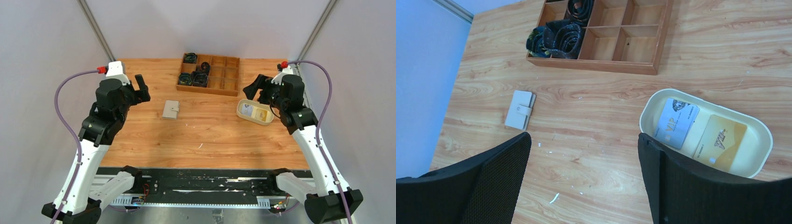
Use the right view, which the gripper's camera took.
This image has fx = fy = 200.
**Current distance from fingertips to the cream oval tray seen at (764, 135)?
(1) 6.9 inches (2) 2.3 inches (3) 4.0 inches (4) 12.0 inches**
(4)

